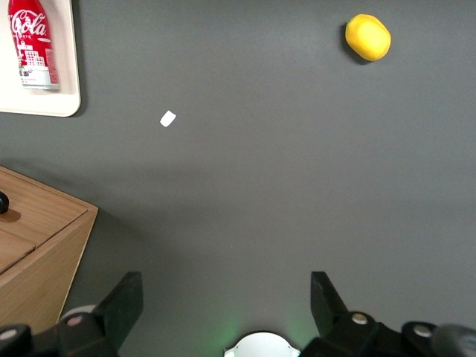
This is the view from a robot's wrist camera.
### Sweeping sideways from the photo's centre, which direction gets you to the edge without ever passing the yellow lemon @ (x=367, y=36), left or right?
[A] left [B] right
A

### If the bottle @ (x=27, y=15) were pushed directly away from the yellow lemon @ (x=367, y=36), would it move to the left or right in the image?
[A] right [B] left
B

